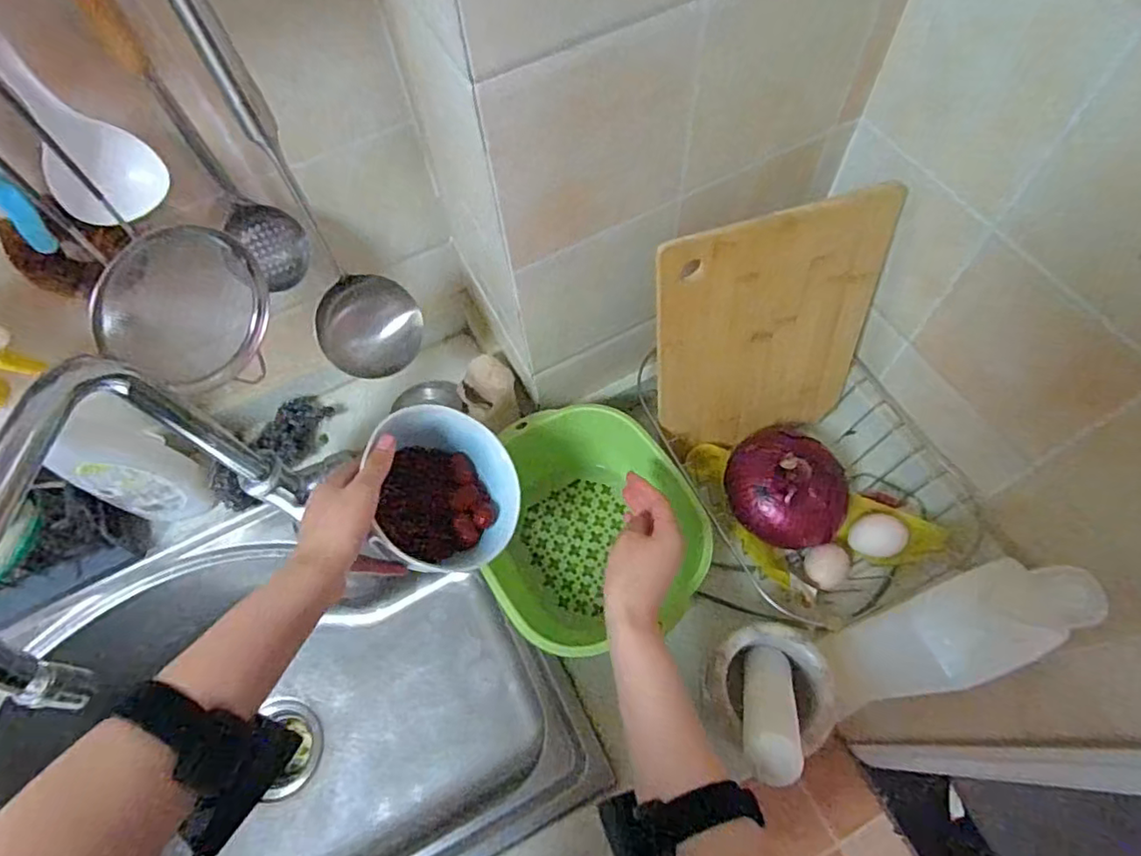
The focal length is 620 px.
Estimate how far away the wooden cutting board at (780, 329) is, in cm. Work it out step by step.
Edge pixels: (661, 425), (906, 190)
Real size ≈ 31.8 cm
Size in the image = √((906 − 661)² + (425 − 190)²) = 339 px
Distance = focal length × real size ÷ size in the image = 620 × 31.8 ÷ 339 = 58.2 cm
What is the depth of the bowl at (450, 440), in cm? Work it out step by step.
Edge pixels: (440, 405), (440, 573)
Real size ≈ 14.3 cm
Size in the image = 573 − 405 = 168 px
Distance = focal length × real size ÷ size in the image = 620 × 14.3 ÷ 168 = 52.8 cm
